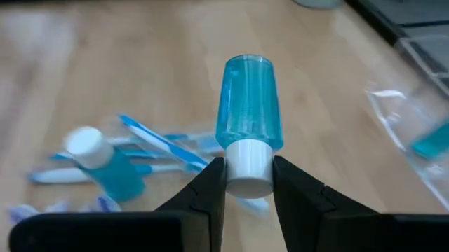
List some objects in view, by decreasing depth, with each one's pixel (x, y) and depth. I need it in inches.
1. clear plastic container: [413, 110]; 11.3 in
2. blue and white toothbrush: [206, 142]; 9.6 in
3. blue and white toothbrush: [66, 175]; 8.7 in
4. blue and white toothbrush: [259, 206]; 7.6 in

